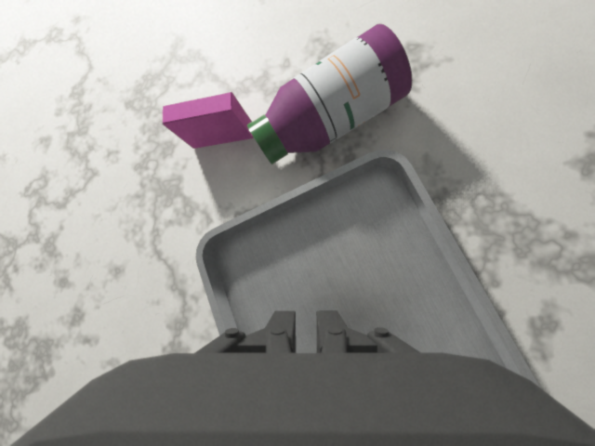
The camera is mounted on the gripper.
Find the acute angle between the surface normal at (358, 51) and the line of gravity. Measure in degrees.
7

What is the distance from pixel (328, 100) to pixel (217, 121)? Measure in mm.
77

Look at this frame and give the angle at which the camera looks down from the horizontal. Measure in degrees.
74

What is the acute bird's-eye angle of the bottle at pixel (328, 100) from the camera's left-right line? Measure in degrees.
29

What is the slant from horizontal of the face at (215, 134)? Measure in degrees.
90

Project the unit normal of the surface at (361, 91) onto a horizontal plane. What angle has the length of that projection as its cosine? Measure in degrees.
46

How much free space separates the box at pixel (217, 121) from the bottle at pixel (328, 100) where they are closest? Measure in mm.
8

